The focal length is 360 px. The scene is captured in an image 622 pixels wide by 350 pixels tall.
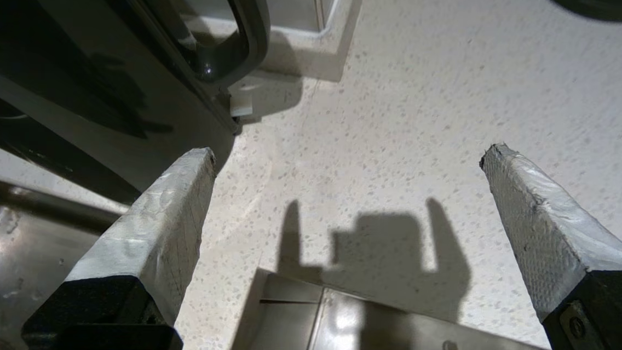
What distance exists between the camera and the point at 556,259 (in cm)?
8.9

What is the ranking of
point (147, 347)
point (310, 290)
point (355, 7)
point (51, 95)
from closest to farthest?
point (147, 347) → point (51, 95) → point (310, 290) → point (355, 7)

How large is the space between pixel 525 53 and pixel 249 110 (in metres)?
0.255

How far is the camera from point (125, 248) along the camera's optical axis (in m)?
0.088

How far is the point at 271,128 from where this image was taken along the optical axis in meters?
0.318

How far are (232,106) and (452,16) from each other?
0.228 m

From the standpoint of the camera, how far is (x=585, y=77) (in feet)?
0.988

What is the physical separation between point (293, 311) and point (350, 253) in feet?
0.199

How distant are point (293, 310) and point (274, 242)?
0.053m

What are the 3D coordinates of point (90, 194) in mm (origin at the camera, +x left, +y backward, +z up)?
(194, -315, -18)

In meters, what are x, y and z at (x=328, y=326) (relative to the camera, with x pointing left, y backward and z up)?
(-0.013, -0.255, -0.109)

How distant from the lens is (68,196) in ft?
1.046

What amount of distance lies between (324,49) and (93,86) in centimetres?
17.3

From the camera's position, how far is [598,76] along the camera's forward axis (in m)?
0.300

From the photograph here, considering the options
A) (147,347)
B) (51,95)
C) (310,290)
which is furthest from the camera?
(310,290)

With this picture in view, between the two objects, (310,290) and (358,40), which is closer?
(310,290)

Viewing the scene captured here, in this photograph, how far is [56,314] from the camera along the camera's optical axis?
74 millimetres

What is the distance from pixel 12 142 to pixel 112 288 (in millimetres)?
178

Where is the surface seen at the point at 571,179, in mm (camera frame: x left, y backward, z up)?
(-205, -272, -4)

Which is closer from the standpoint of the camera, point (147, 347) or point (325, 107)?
point (147, 347)

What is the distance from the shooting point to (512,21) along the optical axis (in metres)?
0.330

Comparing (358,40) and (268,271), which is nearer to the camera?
(268,271)

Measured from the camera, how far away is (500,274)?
25.3 centimetres
